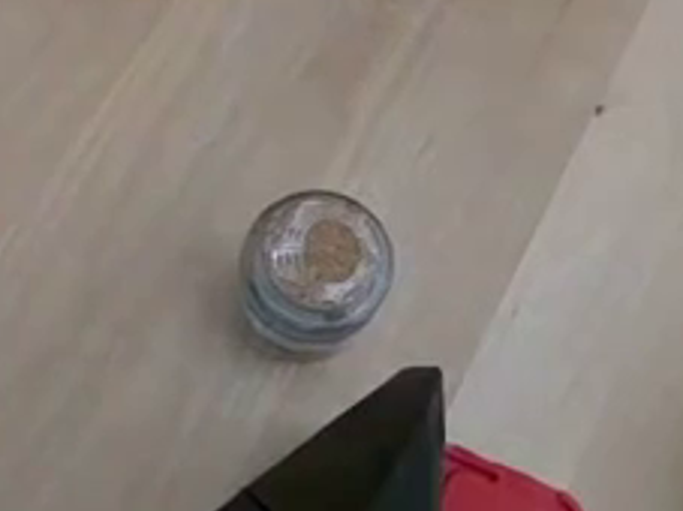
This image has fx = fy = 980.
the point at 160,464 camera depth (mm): 295
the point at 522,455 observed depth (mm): 310
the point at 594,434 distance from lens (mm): 315
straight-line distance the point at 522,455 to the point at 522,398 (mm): 18
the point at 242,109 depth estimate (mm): 323
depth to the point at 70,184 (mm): 310
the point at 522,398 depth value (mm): 314
